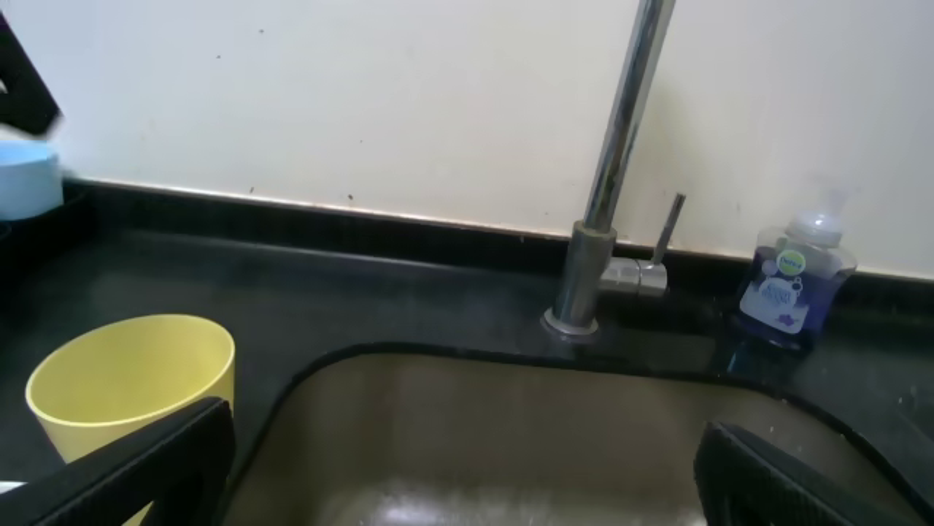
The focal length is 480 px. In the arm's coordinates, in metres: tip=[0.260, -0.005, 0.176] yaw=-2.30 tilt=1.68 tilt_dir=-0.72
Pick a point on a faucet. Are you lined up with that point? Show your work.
Faucet: at (613, 176)
Spot straight below the gripper: below the picture
Gap right in the picture ≈ 0.103 m
Gap up in the picture ≈ 0.319 m
Picture right, in the arm's axes = (cos(yaw), sin(yaw)) = (cos(-2.30), sin(-2.30)) = (-0.666, -0.746)
Picture up, in the arm's axes = (-sin(yaw), cos(yaw)) = (0.746, -0.666)
Move = gap right * picture right + gap up * picture up = 0.103 * (-0.666, -0.746) + 0.319 * (0.746, -0.666) = (0.169, -0.289) m
Target = tip + move = (0.260, -0.005) + (0.169, -0.289) = (0.429, -0.294) m
Length of the move = sqrt(0.169^2 + (-0.289)^2) = 0.335 m
Lined up (within 0.02 m)? 0.335 >= 0.02, so no
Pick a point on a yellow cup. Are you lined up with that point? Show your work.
Yellow cup: at (133, 386)
Spot straight below the gripper: below the picture
Gap right in the picture ≈ -0.175 m
Gap up in the picture ≈ 0.106 m
Picture right, in the arm's axes = (cos(yaw), sin(yaw)) = (cos(-2.30), sin(-2.30)) = (-0.666, -0.746)
Picture up, in the arm's axes = (-sin(yaw), cos(yaw)) = (0.746, -0.666)
Move = gap right * picture right + gap up * picture up = -0.175 * (-0.666, -0.746) + 0.106 * (0.746, -0.666) = (0.196, 0.060) m
Target = tip + move = (0.260, -0.005) + (0.196, 0.060) = (0.456, 0.055) m
Length of the move = sqrt(0.196^2 + 0.060^2) = 0.205 m
Lined up (within 0.02 m)? 0.205 >= 0.02, so no
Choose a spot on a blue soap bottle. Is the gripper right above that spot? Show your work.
Blue soap bottle: at (796, 278)
Spot straight below the gripper: below the picture
Gap right in the picture ≈ 0.289 m
Gap up in the picture ≈ 0.322 m
Picture right, in the arm's axes = (cos(yaw), sin(yaw)) = (cos(-2.30), sin(-2.30)) = (-0.666, -0.746)
Picture up, in the arm's axes = (-sin(yaw), cos(yaw)) = (0.746, -0.666)
Move = gap right * picture right + gap up * picture up = 0.289 * (-0.666, -0.746) + 0.322 * (0.746, -0.666) = (0.048, -0.430) m
Target = tip + move = (0.260, -0.005) + (0.048, -0.430) = (0.308, -0.435) m
Length of the move = sqrt(0.048^2 + (-0.430)^2) = 0.433 m
Lined up (within 0.02 m)? 0.433 >= 0.02, so no
